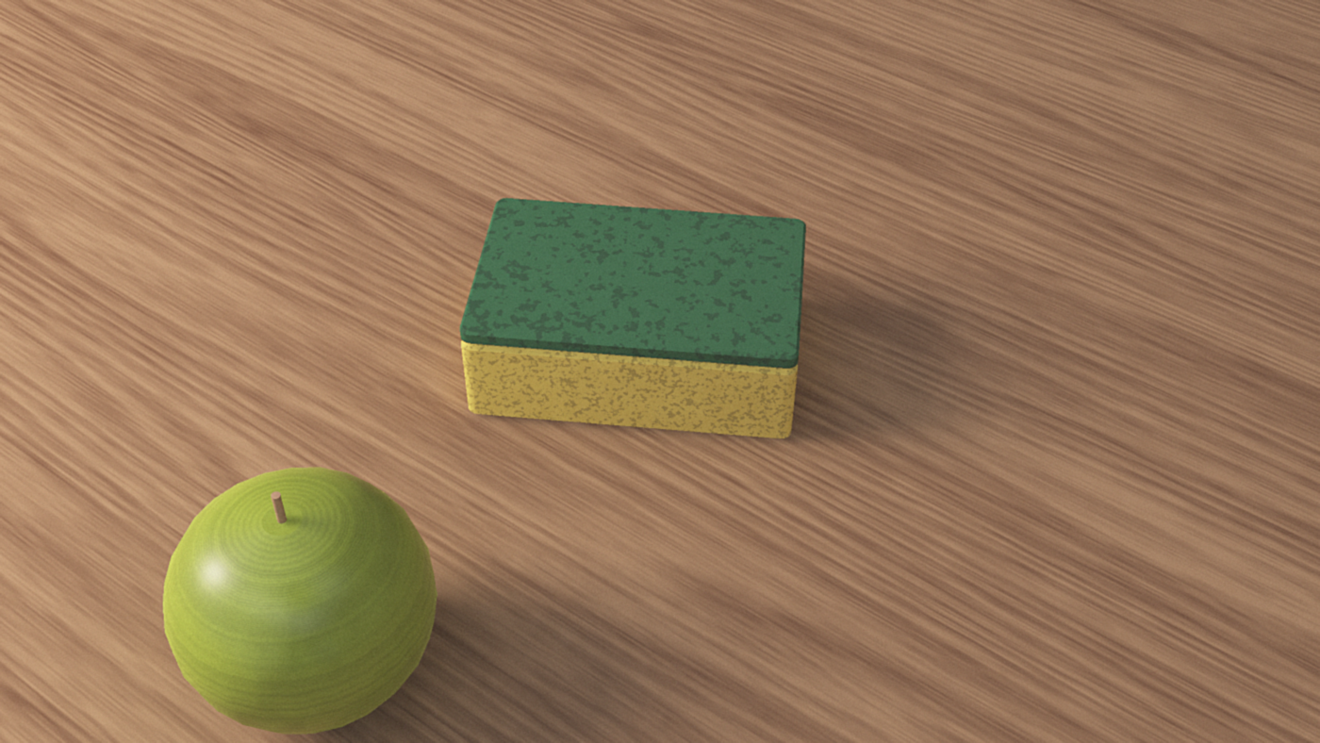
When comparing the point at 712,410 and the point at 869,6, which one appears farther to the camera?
the point at 869,6

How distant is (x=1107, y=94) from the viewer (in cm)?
67.3

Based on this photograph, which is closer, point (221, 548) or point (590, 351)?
point (221, 548)

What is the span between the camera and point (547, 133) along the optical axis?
64.9 cm

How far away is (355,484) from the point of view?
425mm

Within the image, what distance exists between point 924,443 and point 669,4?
0.297 metres

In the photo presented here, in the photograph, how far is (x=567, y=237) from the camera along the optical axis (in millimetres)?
536

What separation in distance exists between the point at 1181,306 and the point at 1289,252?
6.0 cm

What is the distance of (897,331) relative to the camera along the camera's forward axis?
0.562 metres

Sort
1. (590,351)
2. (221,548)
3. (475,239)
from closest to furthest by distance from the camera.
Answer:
1. (221,548)
2. (590,351)
3. (475,239)

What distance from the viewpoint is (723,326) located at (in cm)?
50.3

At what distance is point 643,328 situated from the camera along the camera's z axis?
19.78 inches

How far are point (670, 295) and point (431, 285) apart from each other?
11.1cm

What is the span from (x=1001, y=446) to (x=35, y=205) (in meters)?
0.391

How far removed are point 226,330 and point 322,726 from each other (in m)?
0.195

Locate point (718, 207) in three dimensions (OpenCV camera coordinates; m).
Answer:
(0.024, -0.066, 0.613)

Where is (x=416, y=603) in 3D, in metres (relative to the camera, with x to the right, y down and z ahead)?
(-0.067, 0.064, 0.416)

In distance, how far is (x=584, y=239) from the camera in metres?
0.535

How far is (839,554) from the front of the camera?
48.7cm

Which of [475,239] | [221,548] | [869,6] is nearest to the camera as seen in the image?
[221,548]

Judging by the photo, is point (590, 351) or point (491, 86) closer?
point (590, 351)

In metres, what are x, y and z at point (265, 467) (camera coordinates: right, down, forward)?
(-0.133, 0.032, 0.512)

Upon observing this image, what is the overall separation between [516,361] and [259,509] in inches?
4.80
